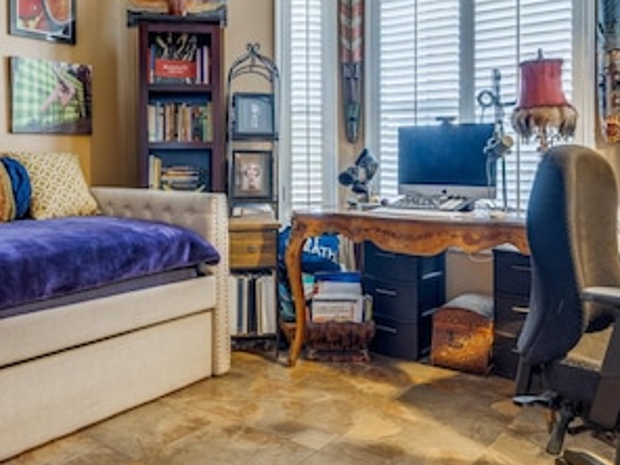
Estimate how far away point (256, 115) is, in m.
3.924
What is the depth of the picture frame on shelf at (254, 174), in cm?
389.1
